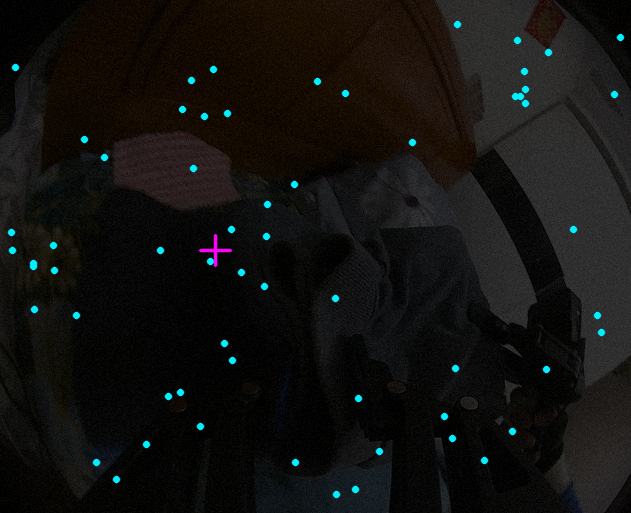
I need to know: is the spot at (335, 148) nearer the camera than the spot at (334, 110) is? No
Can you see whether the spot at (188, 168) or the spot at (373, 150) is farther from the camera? The spot at (373, 150)
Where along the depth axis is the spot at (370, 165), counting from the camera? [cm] Approximately 53.4 cm
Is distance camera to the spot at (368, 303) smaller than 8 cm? No
